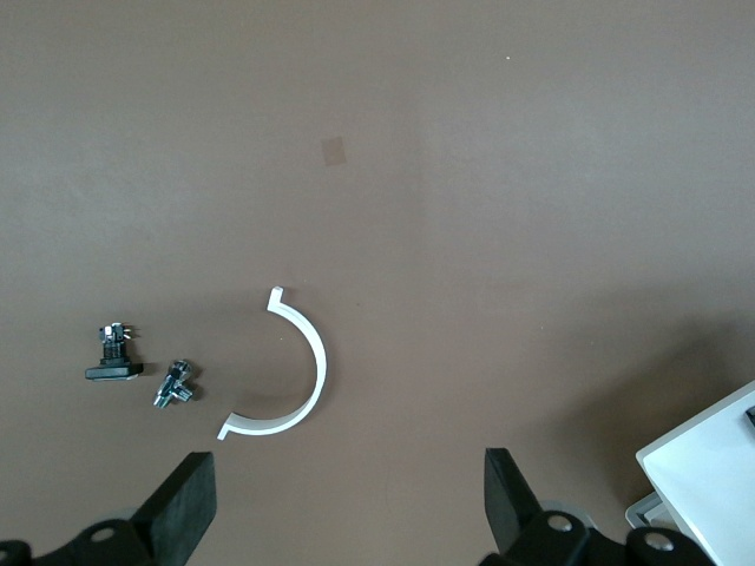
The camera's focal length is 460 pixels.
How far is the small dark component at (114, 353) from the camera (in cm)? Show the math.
True size ≈ 6.6 cm
Edge pixels: (114, 323), (114, 380)
Apparent size = 380 − 323 = 57 px
Distance = focal length × true size ÷ apparent size = 460 × 6.6 ÷ 57 = 53.3 cm
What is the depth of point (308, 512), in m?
0.57
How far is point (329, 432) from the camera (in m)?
0.56
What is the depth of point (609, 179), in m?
0.51
